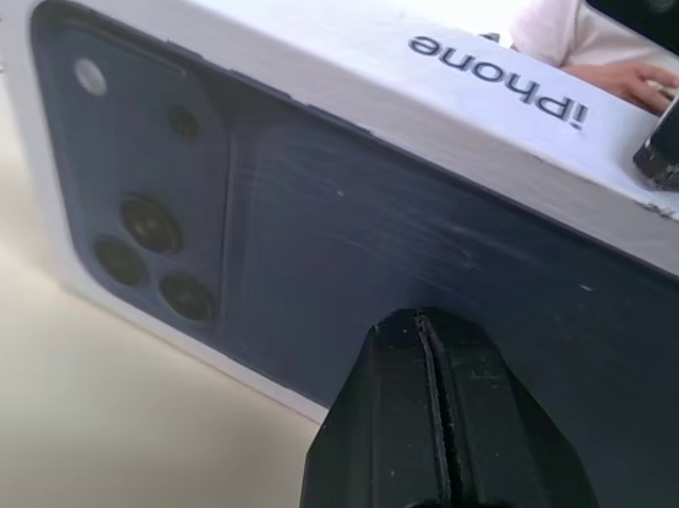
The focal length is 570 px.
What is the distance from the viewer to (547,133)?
0.242ft

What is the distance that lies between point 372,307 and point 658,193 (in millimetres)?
48

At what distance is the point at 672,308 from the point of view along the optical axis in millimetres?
76

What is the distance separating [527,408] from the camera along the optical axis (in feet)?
0.219

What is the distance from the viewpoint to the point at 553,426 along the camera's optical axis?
66 mm

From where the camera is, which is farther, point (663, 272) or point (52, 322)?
point (52, 322)

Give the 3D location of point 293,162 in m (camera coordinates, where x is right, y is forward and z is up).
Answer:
(-0.007, 0.088, 0.014)

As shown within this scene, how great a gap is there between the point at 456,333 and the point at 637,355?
2.8cm

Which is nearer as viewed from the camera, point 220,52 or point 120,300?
point 220,52

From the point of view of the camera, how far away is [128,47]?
0.089 metres

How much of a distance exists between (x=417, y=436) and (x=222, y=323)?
0.073m

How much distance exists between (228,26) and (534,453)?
67 mm

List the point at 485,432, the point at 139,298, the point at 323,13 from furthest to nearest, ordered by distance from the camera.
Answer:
the point at 139,298 → the point at 323,13 → the point at 485,432

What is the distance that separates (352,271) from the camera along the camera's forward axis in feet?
0.316

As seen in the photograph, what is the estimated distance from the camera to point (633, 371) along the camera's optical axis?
0.276 feet

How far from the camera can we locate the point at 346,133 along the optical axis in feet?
0.267

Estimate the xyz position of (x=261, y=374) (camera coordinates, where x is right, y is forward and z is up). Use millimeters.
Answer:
(-18, 132, -28)

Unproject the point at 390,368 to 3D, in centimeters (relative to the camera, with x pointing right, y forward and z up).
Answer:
(0.6, 7.2, -1.5)

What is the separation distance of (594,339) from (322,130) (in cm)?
5.1

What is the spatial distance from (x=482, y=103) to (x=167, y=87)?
0.159 feet

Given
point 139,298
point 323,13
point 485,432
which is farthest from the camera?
point 139,298

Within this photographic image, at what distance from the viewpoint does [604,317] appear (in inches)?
3.18

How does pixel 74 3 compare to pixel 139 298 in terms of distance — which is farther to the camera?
pixel 139 298
